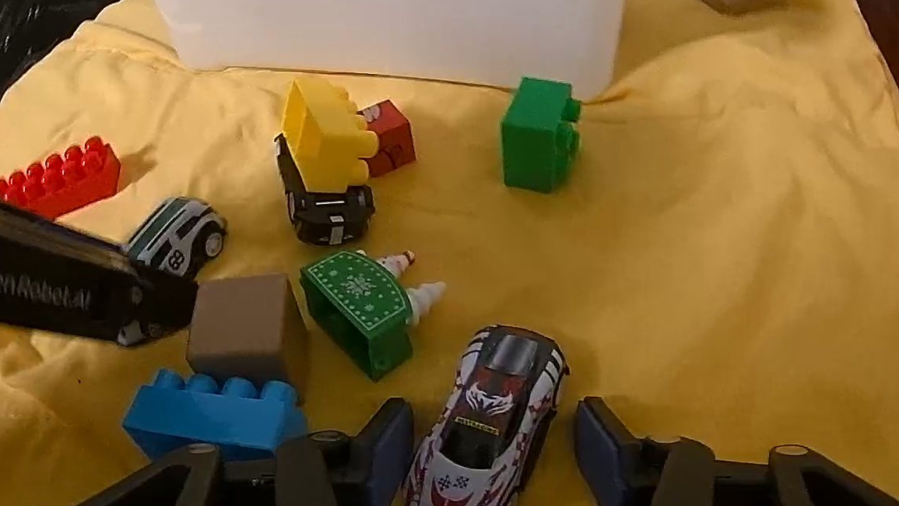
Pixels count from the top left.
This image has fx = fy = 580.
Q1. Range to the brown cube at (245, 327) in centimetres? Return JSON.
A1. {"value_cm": 15.4}

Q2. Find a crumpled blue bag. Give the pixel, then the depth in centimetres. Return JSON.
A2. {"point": null, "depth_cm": null}

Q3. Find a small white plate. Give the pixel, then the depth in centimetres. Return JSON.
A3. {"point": null, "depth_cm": null}

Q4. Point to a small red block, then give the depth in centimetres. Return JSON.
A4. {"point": [389, 136], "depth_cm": 22.0}

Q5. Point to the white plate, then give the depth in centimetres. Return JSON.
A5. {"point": null, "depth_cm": null}

